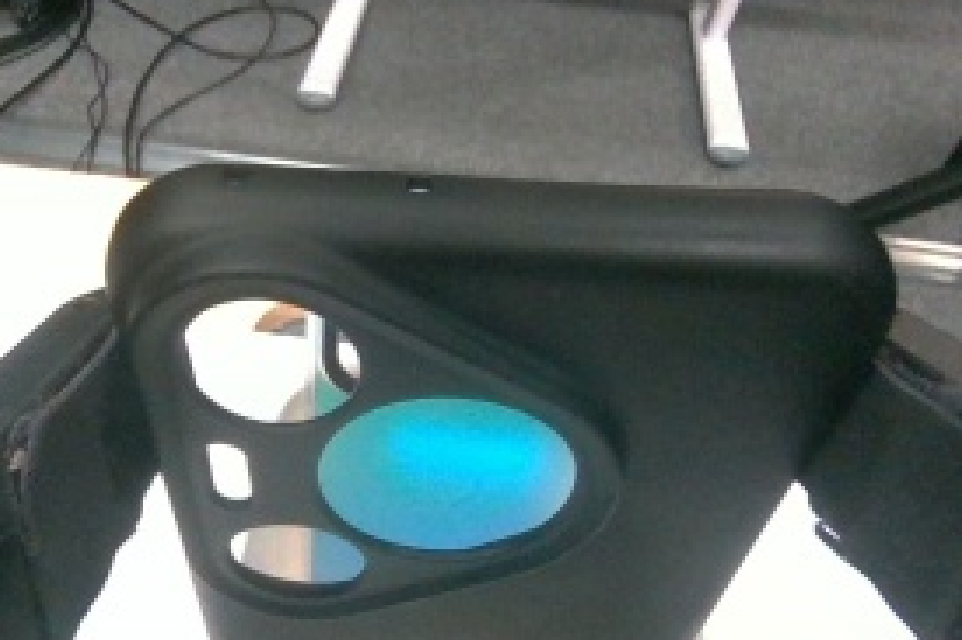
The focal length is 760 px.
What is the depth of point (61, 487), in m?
0.072
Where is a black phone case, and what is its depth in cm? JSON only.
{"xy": [491, 442], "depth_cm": 8.2}
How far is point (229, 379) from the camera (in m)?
0.289
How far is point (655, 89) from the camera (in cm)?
150.0
